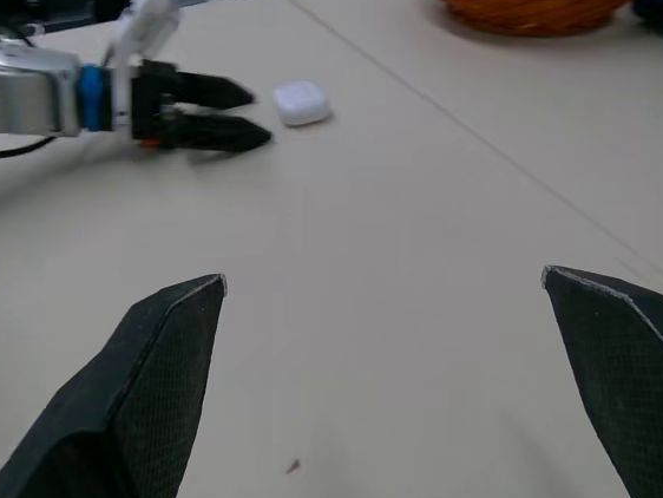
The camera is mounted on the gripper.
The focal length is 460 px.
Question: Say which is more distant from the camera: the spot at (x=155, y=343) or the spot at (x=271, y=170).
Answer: spot at (x=271, y=170)

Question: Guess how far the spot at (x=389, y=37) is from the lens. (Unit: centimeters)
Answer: 53.1

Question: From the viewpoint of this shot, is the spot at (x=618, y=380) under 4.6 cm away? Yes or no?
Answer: no

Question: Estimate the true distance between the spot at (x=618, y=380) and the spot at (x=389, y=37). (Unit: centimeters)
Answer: 53.1

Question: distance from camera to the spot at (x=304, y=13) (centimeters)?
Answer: 60.9

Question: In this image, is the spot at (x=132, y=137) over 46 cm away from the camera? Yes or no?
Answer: no

